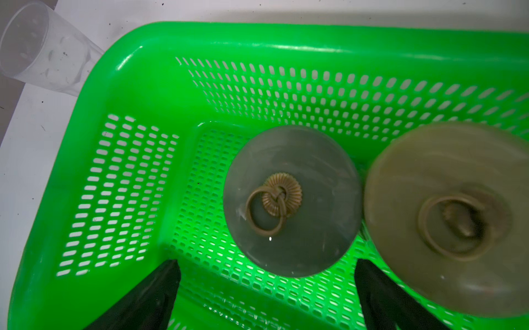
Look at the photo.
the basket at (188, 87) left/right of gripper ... left
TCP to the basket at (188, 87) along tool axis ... 12.4 centimeters
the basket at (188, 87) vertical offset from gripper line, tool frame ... 7.0 centimeters up
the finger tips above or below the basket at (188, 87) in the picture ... below
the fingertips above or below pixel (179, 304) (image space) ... above
